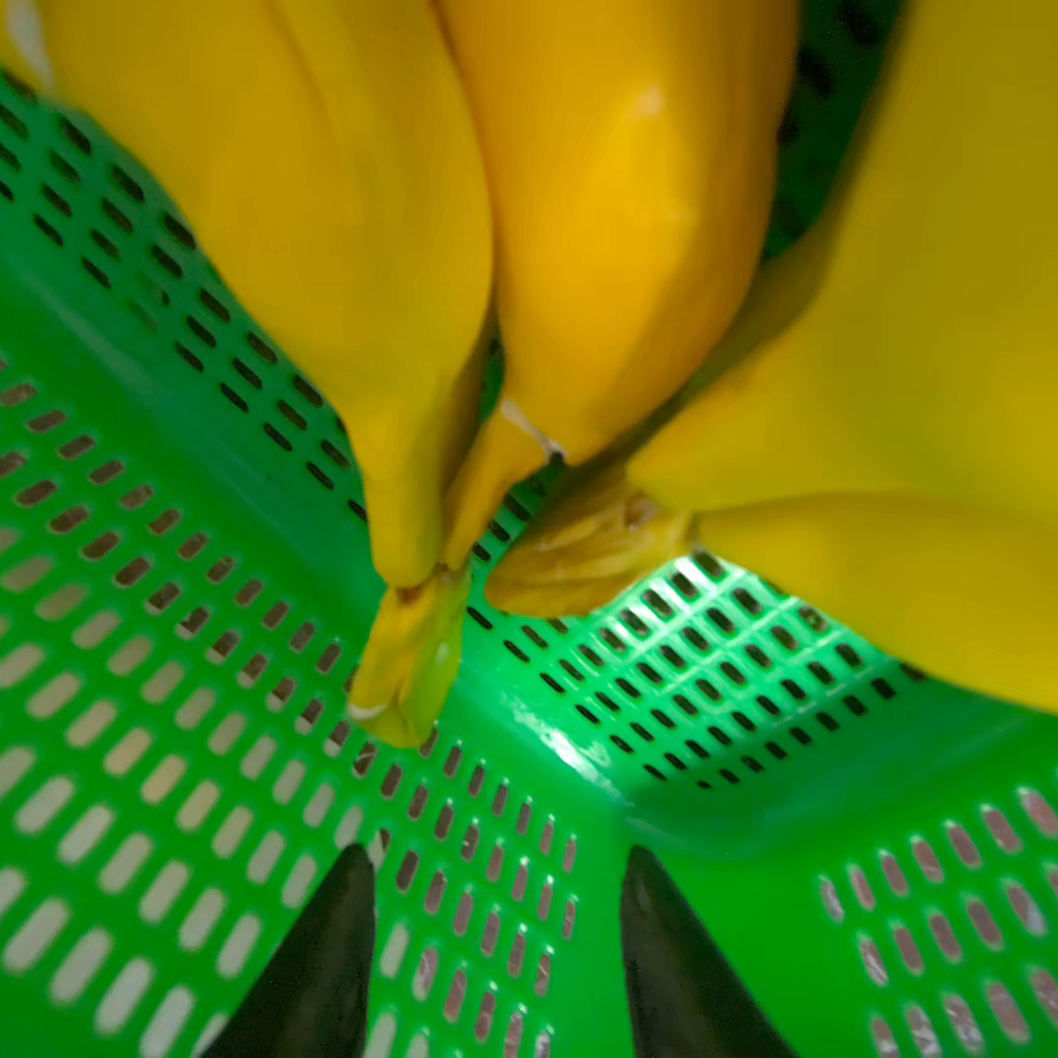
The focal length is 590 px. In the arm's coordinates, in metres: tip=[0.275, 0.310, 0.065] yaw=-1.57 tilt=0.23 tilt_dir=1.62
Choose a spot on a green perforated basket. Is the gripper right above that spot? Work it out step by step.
Green perforated basket: pixel (31, 640)
Where the gripper would land: (545, 657)
Gap right in the picture: about -0.084 m
Gap up in the picture: about 0.025 m
Picture right, in the arm's axes = (cos(yaw), sin(yaw)) = (cos(-1.57), sin(-1.57)) = (0.001, -1.000)
Picture up, in the arm's axes = (-sin(yaw), cos(yaw)) = (1.000, 0.001)
Move = gap right * picture right + gap up * picture up = -0.084 * (0.001, -1.000) + 0.025 * (1.000, 0.001) = (0.025, 0.084) m
New position = tip + move = (0.275, 0.310) + (0.025, 0.084) = (0.300, 0.394) m
Distance to move = sqrt(0.025^2 + 0.084^2) = 0.088 m
Lined up (within 0.02 m)? 0.088 >= 0.02, so no
